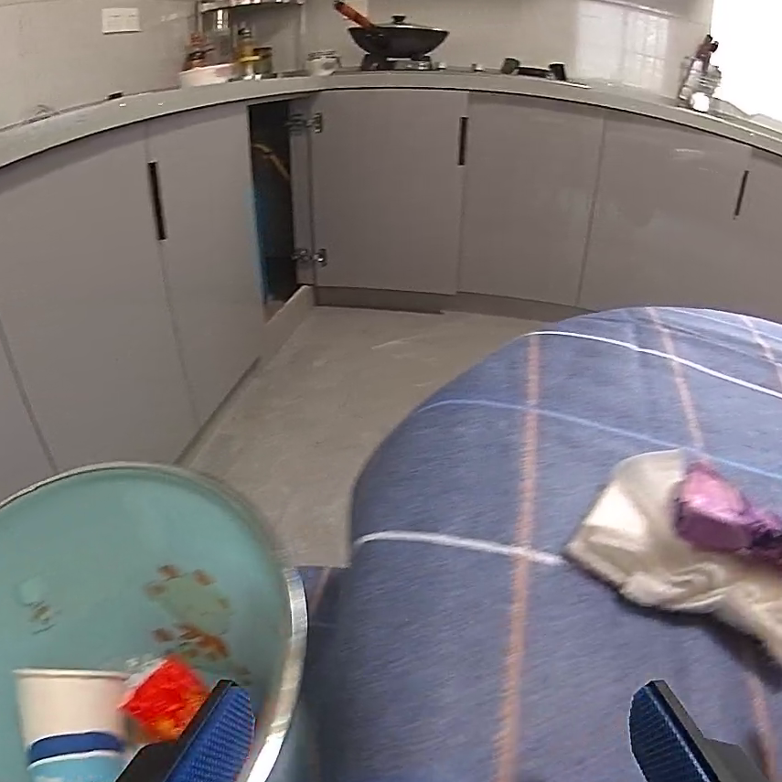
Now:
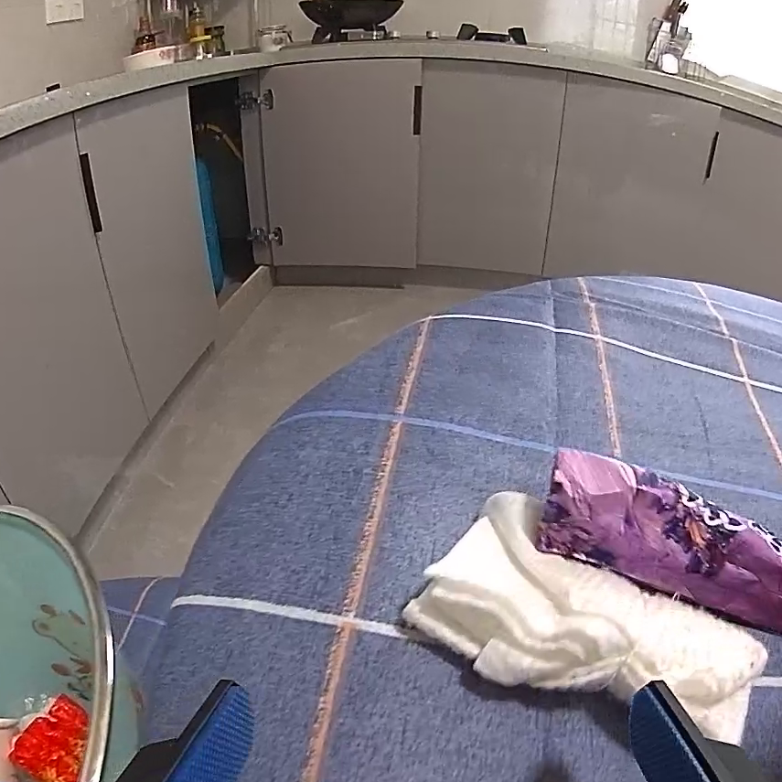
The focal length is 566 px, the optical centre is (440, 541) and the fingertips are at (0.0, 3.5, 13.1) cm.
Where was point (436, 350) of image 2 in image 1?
[548, 359]
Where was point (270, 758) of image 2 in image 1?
[475, 651]
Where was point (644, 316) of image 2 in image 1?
[705, 341]
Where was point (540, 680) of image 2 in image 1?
[670, 602]
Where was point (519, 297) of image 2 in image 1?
[603, 320]
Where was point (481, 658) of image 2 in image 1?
[627, 585]
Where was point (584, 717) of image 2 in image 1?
[699, 632]
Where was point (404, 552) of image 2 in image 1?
[555, 506]
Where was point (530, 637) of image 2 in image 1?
[666, 571]
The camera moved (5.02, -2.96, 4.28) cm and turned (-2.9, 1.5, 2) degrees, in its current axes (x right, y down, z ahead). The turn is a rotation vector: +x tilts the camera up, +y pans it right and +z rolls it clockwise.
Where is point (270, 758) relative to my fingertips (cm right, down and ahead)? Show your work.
Match in image 1: (475, 651)
Lens distortion: too large to triangulate
Depth by eye ≈ 12.8 cm
Right of the camera ≈ -4.2 cm
Down from the camera ≈ 5.4 cm
From the fingertips = (right, down, depth) - fingertips = (-4.2, 5.4, 12.8) - (0.0, 3.5, 13.1) = (-4.2, 1.9, -0.3) cm
If I closed now, would that point be between the fingertips? maybe
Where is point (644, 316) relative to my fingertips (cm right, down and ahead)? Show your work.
Match in image 1: (705, 341)
Lens distortion: too large to triangulate
Depth by eye ≈ 29.6 cm
Right of the camera ≈ 11.9 cm
Down from the camera ≈ -13.2 cm
From the fingertips = (right, down, depth) - fingertips = (11.9, -13.2, 29.6) - (0.0, 3.5, 13.1) = (11.9, -16.7, 16.5) cm
If I closed now, would that point be between the fingertips? no
